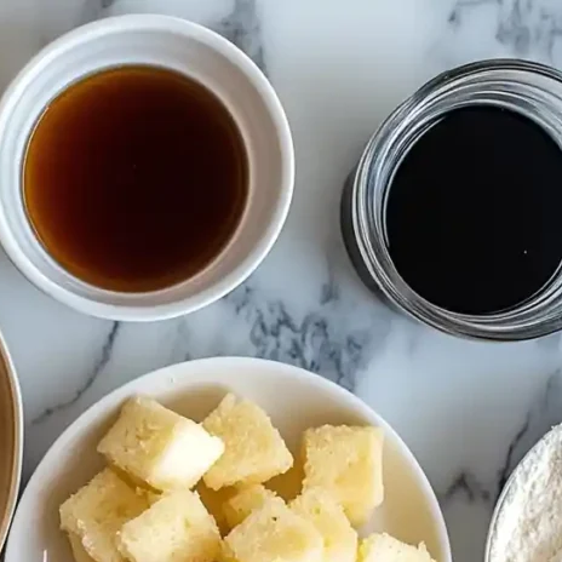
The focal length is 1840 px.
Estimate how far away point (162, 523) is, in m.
0.689
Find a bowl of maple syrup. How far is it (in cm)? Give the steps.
Location: (139, 168)
Opposite edges: (0, 239), (276, 97)
Apparent size = √((276 − 0)² + (239 − 97)²) = 310 px
Actual size ≈ 11.9 cm
Distance = focal length × actual size / apparent size = 1840 × 11.9 / 310 = 70.6 cm
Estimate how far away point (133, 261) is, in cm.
71.2
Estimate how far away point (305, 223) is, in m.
0.740
